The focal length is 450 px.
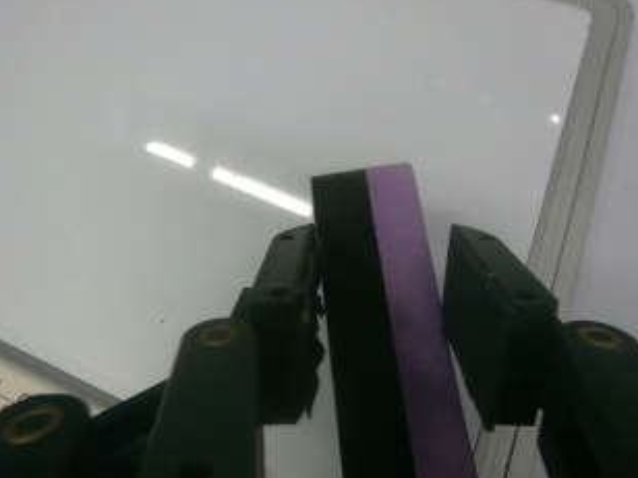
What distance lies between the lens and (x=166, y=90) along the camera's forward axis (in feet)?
0.648

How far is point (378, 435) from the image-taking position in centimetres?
8.5

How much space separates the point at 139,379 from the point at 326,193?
9.2 centimetres

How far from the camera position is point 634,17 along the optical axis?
21.2cm

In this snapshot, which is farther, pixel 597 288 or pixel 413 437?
pixel 597 288

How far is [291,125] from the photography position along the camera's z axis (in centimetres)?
18.8

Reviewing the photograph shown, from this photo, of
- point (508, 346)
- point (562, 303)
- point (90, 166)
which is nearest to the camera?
point (508, 346)

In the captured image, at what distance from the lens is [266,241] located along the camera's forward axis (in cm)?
16.9

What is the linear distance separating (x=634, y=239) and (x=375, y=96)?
11.8 centimetres

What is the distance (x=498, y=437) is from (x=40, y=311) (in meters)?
0.162

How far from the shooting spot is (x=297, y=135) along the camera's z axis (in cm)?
18.6

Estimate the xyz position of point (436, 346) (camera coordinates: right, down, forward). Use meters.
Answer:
(0.024, 0.022, 0.093)

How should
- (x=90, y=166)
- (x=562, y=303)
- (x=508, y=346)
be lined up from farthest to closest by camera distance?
(x=90, y=166) → (x=562, y=303) → (x=508, y=346)

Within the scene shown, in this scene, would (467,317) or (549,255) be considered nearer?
(467,317)

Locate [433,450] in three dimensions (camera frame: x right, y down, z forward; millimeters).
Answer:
(22, 40, 84)

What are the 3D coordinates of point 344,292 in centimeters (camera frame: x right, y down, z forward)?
(0.6, 1.2, 9.9)

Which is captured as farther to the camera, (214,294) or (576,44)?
(576,44)

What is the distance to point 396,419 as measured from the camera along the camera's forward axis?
8.6 cm

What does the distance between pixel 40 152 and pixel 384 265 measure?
0.160m

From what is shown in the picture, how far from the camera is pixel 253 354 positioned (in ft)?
0.216

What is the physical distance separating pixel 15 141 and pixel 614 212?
9.68 inches

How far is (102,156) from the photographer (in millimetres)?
186

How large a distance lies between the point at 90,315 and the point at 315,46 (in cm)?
14.5
